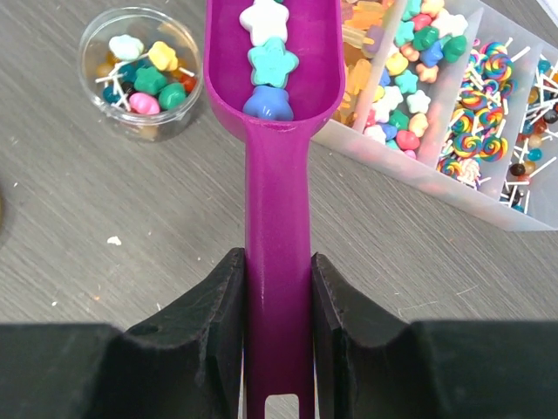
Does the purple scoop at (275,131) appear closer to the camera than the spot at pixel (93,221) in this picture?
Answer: yes
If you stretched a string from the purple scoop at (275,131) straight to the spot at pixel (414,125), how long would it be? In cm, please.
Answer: approximately 25.9 centimetres
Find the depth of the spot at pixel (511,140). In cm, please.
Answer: approximately 34.3 centimetres
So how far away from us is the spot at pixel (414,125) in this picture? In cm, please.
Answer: approximately 35.5 centimetres
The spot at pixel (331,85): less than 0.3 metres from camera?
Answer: yes
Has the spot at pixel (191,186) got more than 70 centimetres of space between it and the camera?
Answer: no
